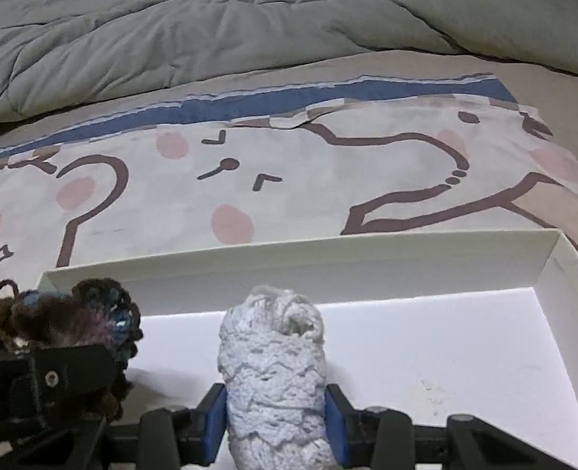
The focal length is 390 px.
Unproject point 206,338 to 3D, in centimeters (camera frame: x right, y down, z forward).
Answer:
(-4.7, 5.8, 21.4)

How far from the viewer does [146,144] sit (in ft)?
1.218

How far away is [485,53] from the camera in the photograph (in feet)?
1.782

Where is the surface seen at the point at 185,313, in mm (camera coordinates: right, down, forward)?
(-61, 46, 224)

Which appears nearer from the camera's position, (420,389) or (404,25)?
(420,389)

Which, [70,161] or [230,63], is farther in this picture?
[230,63]

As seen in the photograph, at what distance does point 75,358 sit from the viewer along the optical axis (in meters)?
0.105

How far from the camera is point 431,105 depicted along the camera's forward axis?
0.378 metres

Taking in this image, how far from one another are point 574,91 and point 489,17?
0.178m

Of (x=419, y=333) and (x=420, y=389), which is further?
(x=419, y=333)

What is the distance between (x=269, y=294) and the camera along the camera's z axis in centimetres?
13.9

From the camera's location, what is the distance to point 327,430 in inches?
4.37

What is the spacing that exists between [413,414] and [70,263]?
0.262 meters

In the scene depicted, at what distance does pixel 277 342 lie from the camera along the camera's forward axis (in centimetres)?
12.7

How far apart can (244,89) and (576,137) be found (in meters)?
0.417

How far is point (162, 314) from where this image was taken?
224 mm

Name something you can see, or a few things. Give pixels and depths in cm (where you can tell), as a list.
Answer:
- white lace roll [271,378]
- box [297,256]: 20.7 cm

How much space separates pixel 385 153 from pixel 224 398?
0.269 metres
